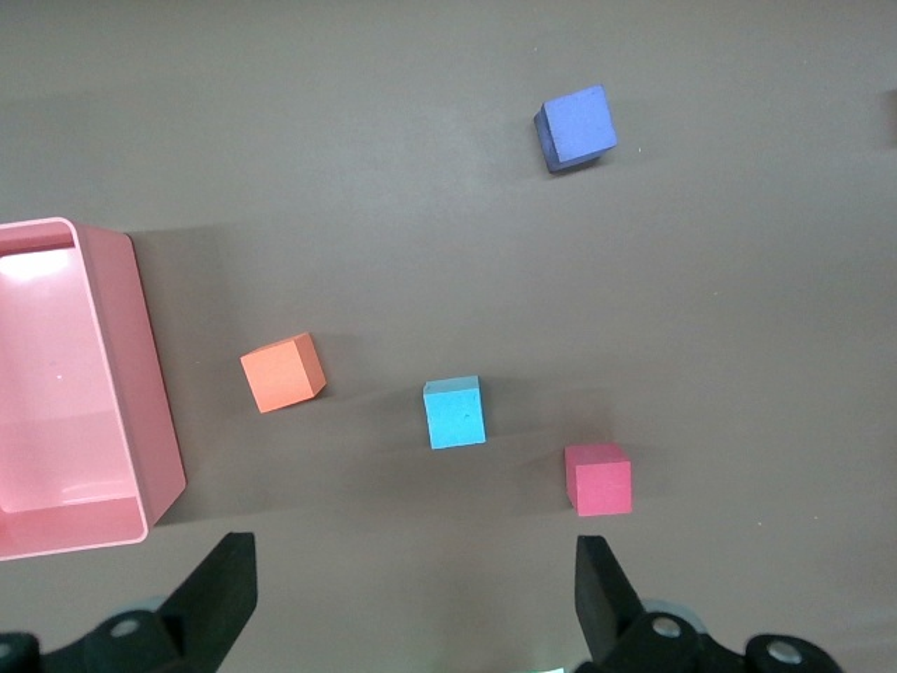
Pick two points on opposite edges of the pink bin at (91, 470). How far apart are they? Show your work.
True size ≈ 32.0 cm
Edges: (92, 227), (92, 547)
Size in the image = 547 - 227 = 320 px
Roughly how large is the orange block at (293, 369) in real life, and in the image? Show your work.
True size ≈ 7.4 cm
Edges: (250, 384), (318, 362)
Size in the image = sqrt((318 - 250)^2 + (384 - 362)^2) = 71 px
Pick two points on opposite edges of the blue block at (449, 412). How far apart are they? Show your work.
True size ≈ 5.6 cm
Edges: (427, 416), (481, 408)
Size in the image = sqrt((481 - 427)^2 + (416 - 408)^2) = 55 px
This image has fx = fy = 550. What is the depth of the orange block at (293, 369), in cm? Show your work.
Depth = focal length * true size / size in the image = 550 * 7.4 / 71 = 57.3 cm
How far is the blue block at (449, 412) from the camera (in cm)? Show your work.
Depth = focal length * true size / size in the image = 550 * 5.6 / 55 = 56.0 cm
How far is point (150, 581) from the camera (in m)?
0.659
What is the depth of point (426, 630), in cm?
67.2
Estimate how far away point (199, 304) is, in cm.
60.3
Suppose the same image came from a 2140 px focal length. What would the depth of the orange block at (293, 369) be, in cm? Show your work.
Depth = focal length * true size / size in the image = 2140 * 7.4 / 71 = 223.0 cm
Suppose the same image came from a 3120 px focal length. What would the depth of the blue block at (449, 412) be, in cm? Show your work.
Depth = focal length * true size / size in the image = 3120 * 5.6 / 55 = 317.7 cm
